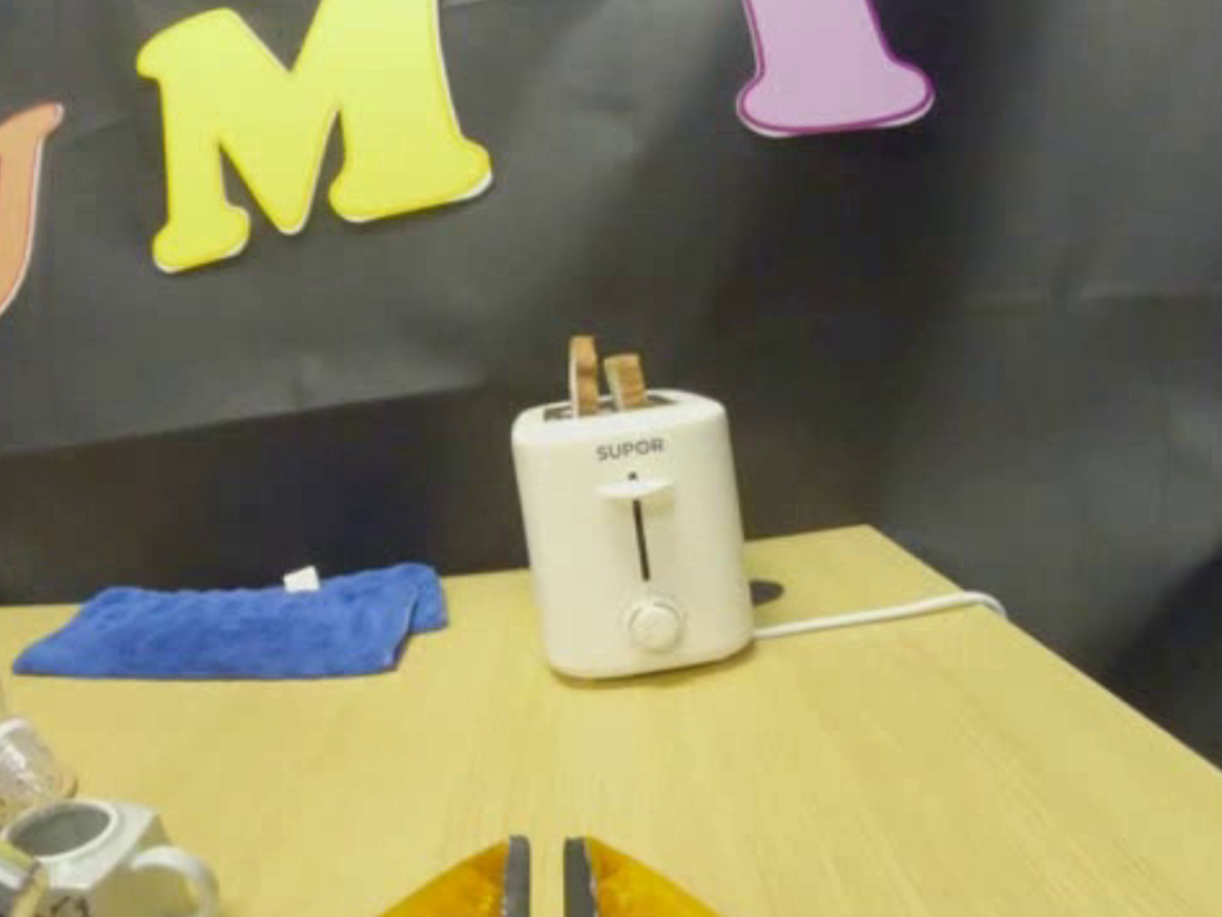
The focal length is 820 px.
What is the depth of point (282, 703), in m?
0.478
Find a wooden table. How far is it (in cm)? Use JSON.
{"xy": [964, 822], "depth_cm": 25.8}
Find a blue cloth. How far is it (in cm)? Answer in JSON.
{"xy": [228, 626], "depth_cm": 59.5}
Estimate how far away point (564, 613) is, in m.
0.459
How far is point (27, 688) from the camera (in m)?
0.522
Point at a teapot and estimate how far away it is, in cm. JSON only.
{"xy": [112, 876], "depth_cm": 20.3}
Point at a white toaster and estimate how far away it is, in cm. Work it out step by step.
Pixel: (629, 535)
Endpoints: (529, 549), (741, 517)
Span in the image = √((741 - 529)² + (549 - 517)²) = 214 px
Real span ≈ 11.9 cm
Distance = focal length × real span / span in the image = 820 × 11.9 / 214 = 45.6 cm
